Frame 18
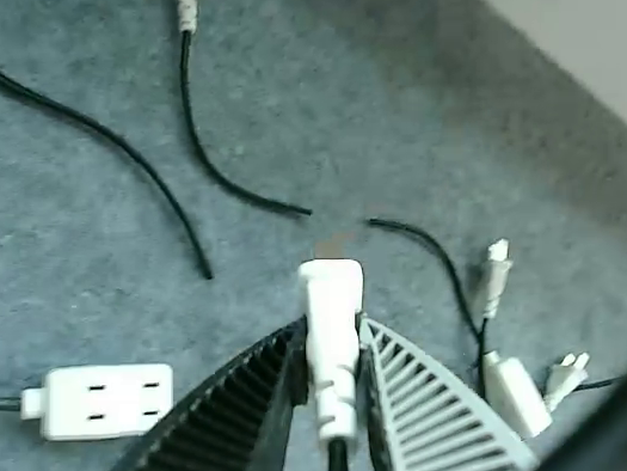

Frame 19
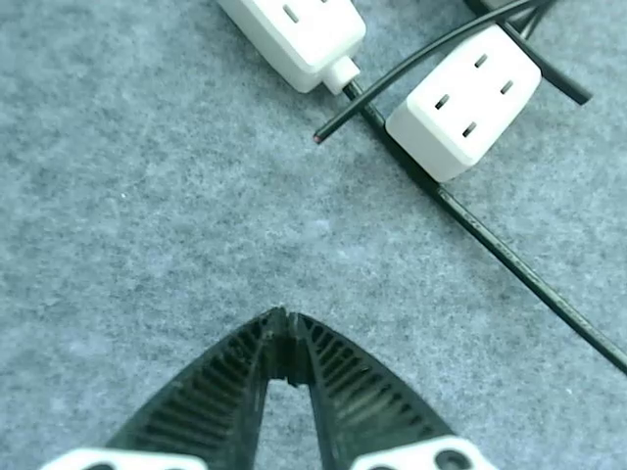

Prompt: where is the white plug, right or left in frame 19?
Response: Right

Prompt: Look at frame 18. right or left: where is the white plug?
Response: Left

